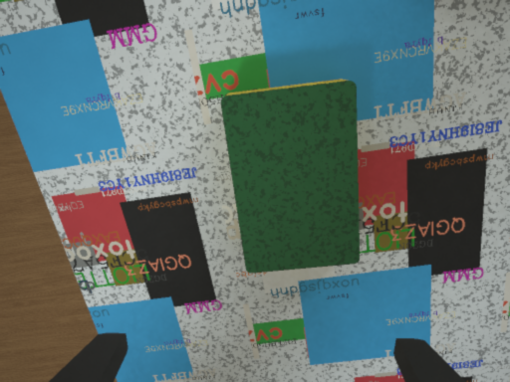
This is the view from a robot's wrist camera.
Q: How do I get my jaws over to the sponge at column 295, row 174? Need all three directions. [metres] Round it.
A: The sponge at column 295, row 174 is 0.02 meters right, 0.02 meters up and 0.10 meters forward.
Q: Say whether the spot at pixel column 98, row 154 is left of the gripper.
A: Yes.
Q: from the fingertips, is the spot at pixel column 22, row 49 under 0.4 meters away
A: Yes.
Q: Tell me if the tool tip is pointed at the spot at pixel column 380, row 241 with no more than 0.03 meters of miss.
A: No.
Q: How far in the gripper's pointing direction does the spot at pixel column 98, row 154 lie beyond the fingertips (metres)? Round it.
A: The spot at pixel column 98, row 154: 0.13 meters.
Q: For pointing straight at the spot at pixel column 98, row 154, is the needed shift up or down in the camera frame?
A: Up from the camera's view.
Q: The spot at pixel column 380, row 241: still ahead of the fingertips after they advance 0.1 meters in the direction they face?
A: Yes.
